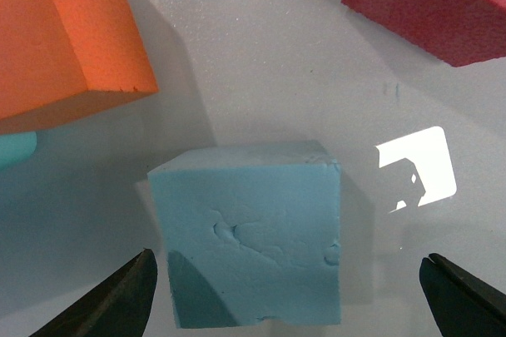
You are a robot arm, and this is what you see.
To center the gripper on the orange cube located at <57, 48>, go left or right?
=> left
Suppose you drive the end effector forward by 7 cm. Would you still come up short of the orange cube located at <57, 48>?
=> no
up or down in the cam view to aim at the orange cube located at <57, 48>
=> up
